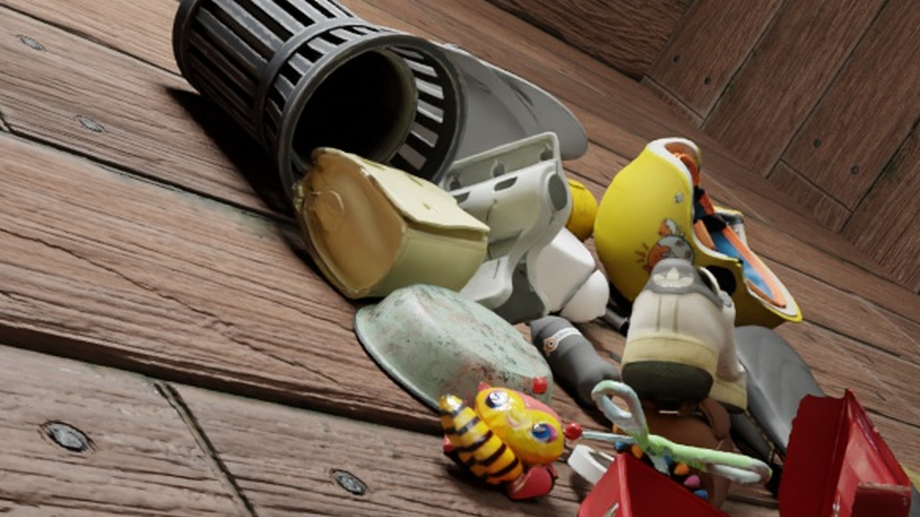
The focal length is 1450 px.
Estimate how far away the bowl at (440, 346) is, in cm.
98.1
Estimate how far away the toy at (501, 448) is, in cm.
87.6
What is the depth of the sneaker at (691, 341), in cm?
111.7
